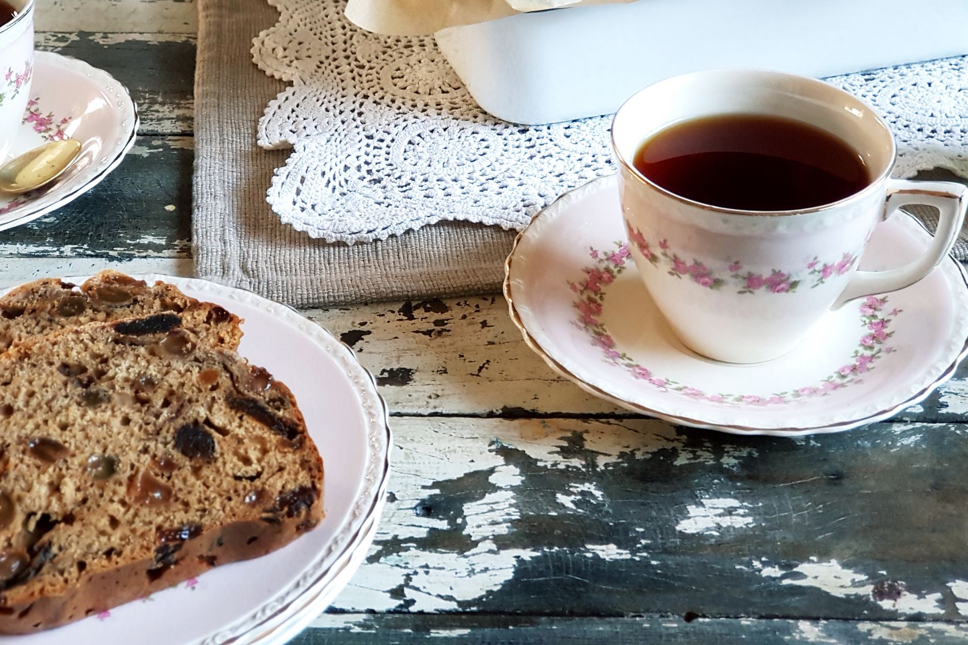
Please report the distance between the lens and the cup of black tea @ (762, 206). [cm] -> 51.4
How much farther from the viewer is the beige linen placemat @ (247, 166) than the white plate @ (702, 392), in cm? -> 12.9
What's the distance from my viewpoint to the slice of fruit loaf @ (109, 467), in cm? -> 45.9
Camera distance of pixel (565, 498), in cm? -> 49.8
Compare the depth of pixel (419, 358) and pixel (208, 173); which is closer to the camera? -> pixel (419, 358)
Please report the distance between the lens and pixel (170, 217). [cm] -> 61.7
Between the beige linen placemat @ (247, 166) and the slice of fruit loaf @ (109, 467), what's the distance, in cm? -> 20.2
